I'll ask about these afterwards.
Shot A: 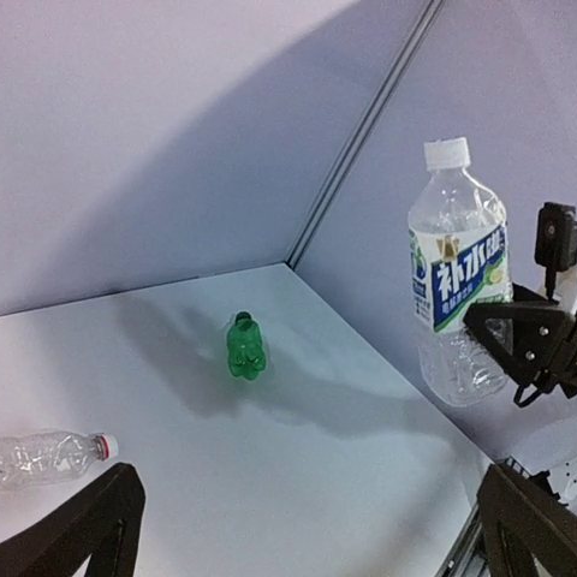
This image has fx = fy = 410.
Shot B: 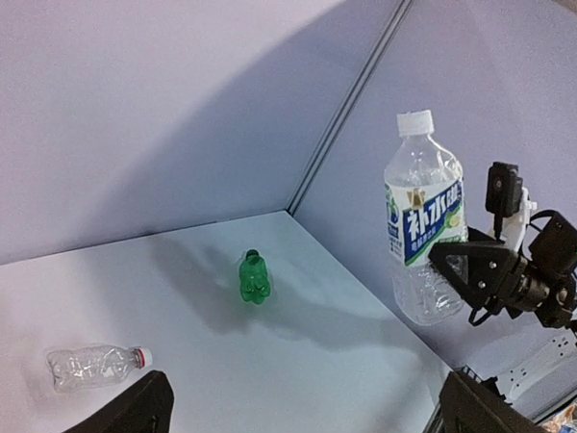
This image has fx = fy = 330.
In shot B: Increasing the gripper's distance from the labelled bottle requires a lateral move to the left.
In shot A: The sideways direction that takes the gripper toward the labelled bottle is right.
